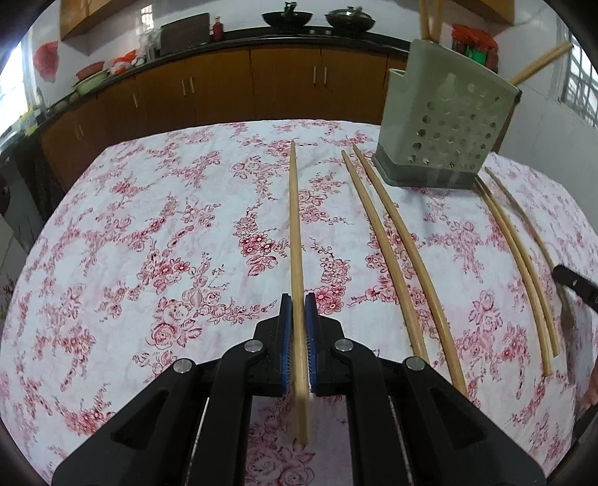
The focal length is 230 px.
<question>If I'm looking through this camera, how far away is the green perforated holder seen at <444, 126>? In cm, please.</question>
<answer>Maybe 15.4 centimeters.</answer>
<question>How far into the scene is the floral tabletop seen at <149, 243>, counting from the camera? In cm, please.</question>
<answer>Depth: 15.4 centimeters.</answer>
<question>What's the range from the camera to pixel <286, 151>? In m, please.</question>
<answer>Roughly 0.237 meters.</answer>
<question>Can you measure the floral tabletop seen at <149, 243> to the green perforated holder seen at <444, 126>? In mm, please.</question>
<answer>That's roughly 266 millimeters.</answer>
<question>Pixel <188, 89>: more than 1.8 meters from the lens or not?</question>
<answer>No.</answer>
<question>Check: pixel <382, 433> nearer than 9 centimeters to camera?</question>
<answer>Yes.</answer>
